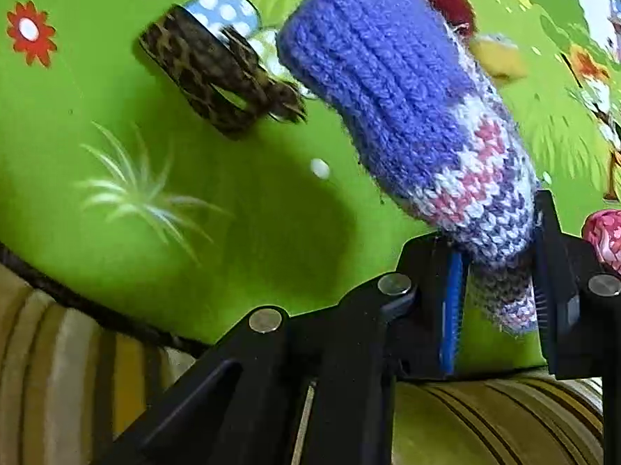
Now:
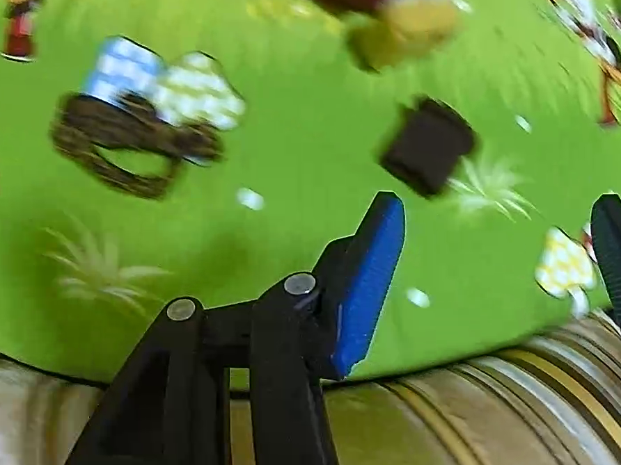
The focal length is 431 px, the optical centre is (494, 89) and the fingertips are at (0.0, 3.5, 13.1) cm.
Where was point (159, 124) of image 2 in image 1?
[259, 70]
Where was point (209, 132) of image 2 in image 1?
[298, 94]
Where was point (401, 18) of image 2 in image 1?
[480, 52]
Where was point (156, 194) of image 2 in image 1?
[231, 133]
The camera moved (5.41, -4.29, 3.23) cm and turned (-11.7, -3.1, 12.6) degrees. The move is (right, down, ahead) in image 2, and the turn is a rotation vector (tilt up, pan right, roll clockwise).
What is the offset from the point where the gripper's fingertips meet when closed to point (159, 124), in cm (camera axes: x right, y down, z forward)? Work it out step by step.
In image 1: (259, 70)
Lens distortion: too large to triangulate
Depth by eye: about 18.0 cm
Right of the camera: about -18.1 cm
Down from the camera: about 1.9 cm
Offset = (right, down, depth) - fingertips = (-18.1, 1.9, 18.0) - (0.0, 3.5, 13.1) = (-18.1, -1.6, 4.9) cm
Would the fingertips close on that exact spot? no
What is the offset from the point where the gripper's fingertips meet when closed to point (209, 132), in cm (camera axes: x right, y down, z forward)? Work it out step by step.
In image 1: (298, 94)
Lens distortion: too large to triangulate
Depth by eye: about 19.9 cm
Right of the camera: about -15.7 cm
Down from the camera: about 2.4 cm
Offset = (right, down, depth) - fingertips = (-15.7, 2.4, 19.9) - (0.0, 3.5, 13.1) = (-15.7, -1.1, 6.8) cm
Would the fingertips close on that exact spot? no
